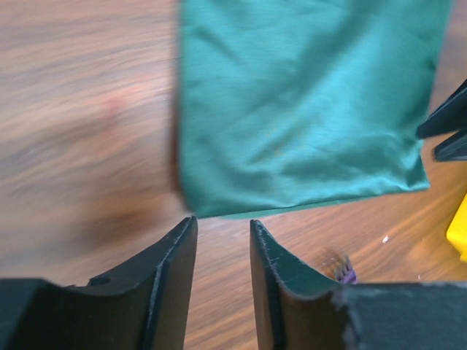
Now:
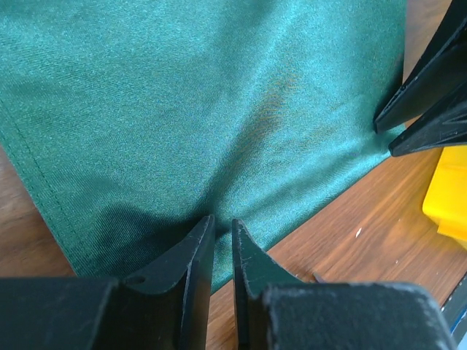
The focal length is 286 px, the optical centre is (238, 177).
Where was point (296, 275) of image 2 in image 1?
[331, 260]
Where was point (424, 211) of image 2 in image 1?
[448, 238]
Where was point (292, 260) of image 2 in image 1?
[329, 245]
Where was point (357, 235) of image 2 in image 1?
[384, 242]
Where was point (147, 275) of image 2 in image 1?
on the gripper
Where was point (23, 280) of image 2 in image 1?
on the gripper
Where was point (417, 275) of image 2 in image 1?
hidden
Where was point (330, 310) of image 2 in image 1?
on the gripper
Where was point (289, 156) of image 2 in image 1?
moved
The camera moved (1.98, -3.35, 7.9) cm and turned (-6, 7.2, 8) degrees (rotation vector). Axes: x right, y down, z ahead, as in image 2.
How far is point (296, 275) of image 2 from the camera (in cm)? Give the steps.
Match in image 1: (331, 260)
Lens distortion: small
Corrected for the turn = (331, 260) rotated by (6, -7.2, -8) degrees = (299, 216)
Parallax in y = 216 − 275 = -59 px
Pixels from centre = 216 − 177 = 39 px
Depth = (focal length × move down − pixels from centre × move ahead) / parallax = (286 × (-3.35) − 39 × 7.9) / (-59) = (-958.1 − 308.1) / (-59) = -1266.2 / (-59) = 21.5 cm
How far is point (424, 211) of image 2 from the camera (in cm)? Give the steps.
Match in image 1: (448, 238)
Lens distortion: small
Corrected for the turn = (448, 238) rotated by (6, -7.2, -8) degrees = (399, 179)
Parallax in y = 179 − 211 = -32 px
Pixels from centre = 179 − 177 = 2 px
Depth = (focal length × move down − pixels from centre × move ahead) / parallax = (286 × (-3.35) − 2 × 7.9) / (-32) = (-958.1 − 15.8) / (-32) = -973.9 / (-32) = 30.4 cm
